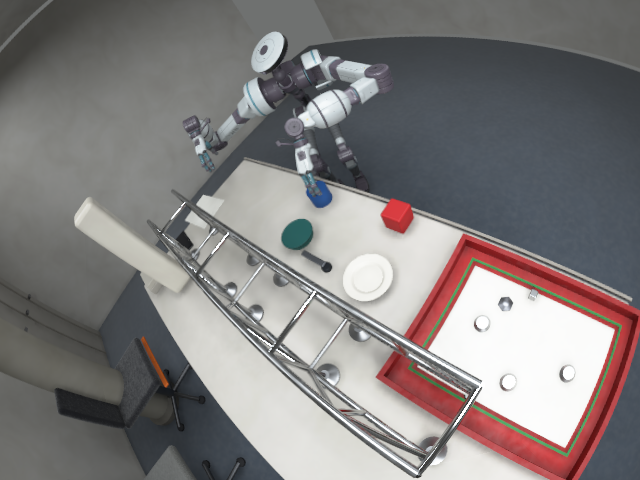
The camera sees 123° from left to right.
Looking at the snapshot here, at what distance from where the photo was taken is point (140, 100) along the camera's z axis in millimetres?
2618

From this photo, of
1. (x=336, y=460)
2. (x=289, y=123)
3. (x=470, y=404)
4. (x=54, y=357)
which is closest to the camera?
(x=470, y=404)

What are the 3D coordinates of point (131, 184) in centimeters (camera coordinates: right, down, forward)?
(-215.3, -63.4, 290.5)

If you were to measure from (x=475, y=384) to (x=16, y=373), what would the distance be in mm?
2187

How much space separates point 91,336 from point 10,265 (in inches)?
52.25

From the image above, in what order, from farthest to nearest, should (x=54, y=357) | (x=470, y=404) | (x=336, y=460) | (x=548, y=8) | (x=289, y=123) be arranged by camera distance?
(x=548, y=8) > (x=54, y=357) > (x=289, y=123) > (x=336, y=460) > (x=470, y=404)

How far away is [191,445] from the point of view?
68.10 inches

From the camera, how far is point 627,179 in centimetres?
132.6

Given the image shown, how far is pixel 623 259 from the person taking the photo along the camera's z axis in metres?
1.15

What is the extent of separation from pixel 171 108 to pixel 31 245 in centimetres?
225.7

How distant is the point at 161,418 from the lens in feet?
6.16

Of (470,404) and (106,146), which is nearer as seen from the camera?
(470,404)

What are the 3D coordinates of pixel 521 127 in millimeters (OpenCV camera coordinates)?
(1693, -945, 1989)

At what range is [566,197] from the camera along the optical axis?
5.049ft

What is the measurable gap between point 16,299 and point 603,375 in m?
4.27

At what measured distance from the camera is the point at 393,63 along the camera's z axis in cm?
333.7

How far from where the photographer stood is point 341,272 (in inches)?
45.11

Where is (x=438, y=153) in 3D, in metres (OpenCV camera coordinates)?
(0.961, -0.702, 2.225)

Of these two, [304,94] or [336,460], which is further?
[304,94]

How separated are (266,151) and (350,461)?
3.18 m

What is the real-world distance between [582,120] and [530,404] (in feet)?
8.28

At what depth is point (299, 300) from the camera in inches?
45.59
